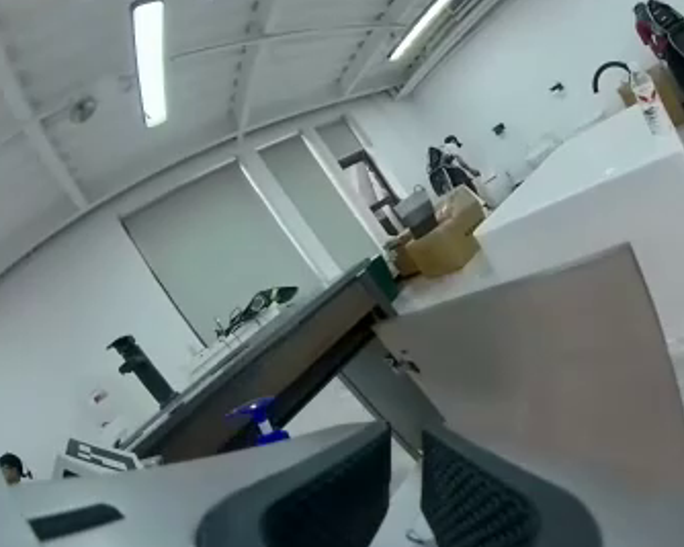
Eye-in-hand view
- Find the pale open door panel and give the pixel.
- column 560, row 353
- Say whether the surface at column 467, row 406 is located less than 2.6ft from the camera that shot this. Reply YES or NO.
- YES
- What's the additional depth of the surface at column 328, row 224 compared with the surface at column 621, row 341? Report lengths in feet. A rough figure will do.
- About 13ft
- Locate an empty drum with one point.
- Not in frame
